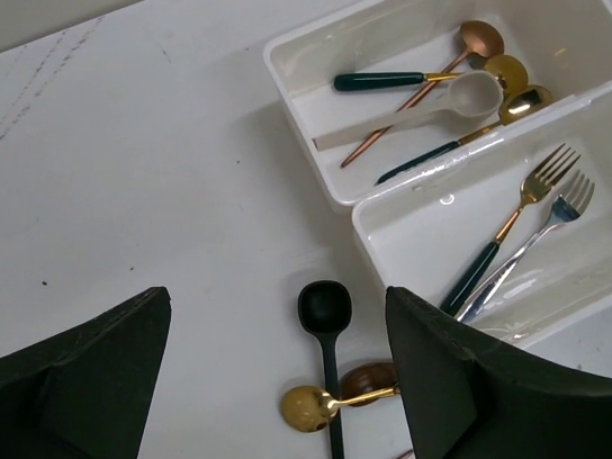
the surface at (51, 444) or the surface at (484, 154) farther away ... The surface at (484, 154)
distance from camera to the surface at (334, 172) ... 411 millimetres
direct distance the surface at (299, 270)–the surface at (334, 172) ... 96 millimetres
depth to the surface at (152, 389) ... 129 millimetres
